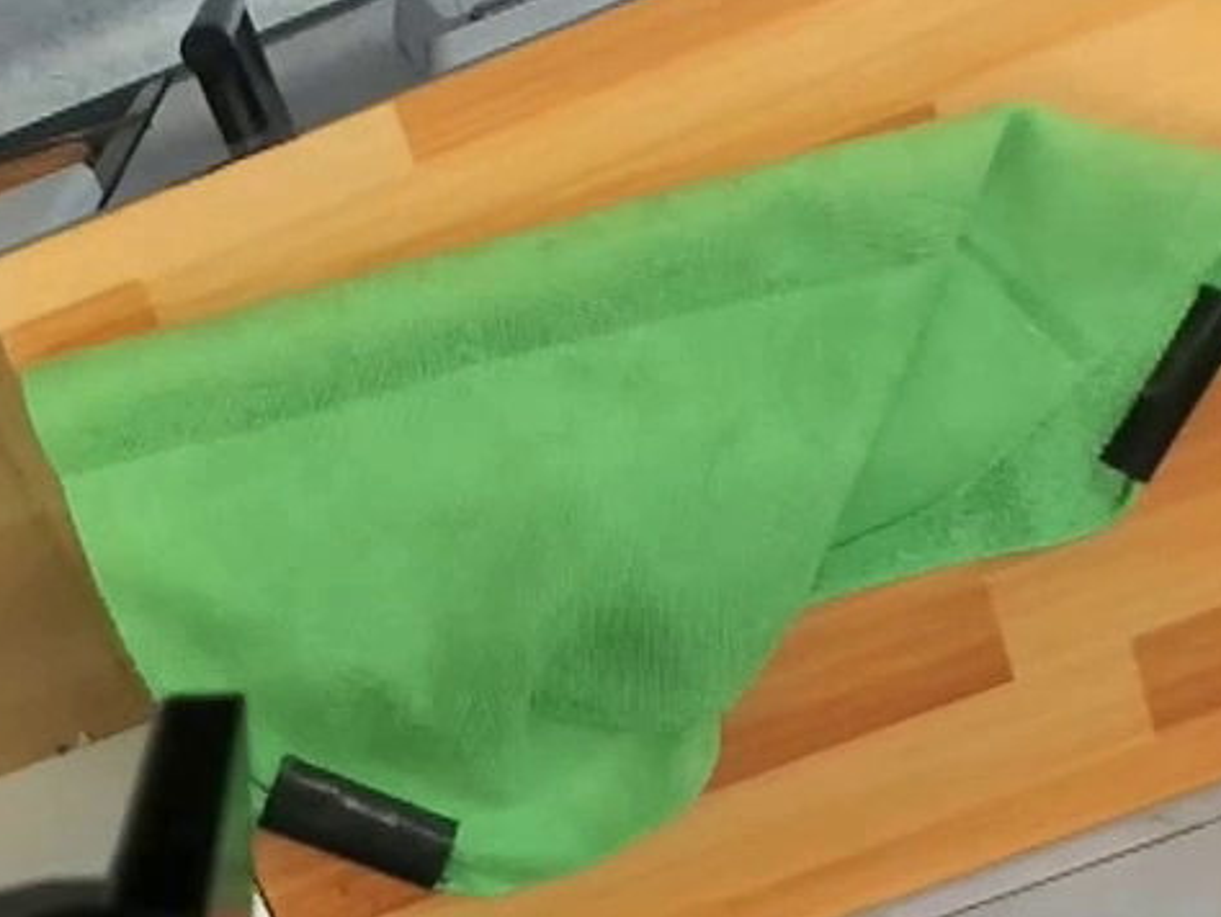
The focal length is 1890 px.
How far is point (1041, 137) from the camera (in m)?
0.414
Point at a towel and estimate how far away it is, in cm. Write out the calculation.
Position in the image: (557, 467)
Opposite edges: (136, 665), (1149, 388)
Apparent size = sqrt((1149 - 136)^2 + (665 - 388)^2) = 1050 px
Actual size ≈ 24.3 cm
Distance = focal length * actual size / apparent size = 1890 * 24.3 / 1050 = 43.7 cm
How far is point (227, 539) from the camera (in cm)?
42.5
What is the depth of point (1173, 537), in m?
0.457
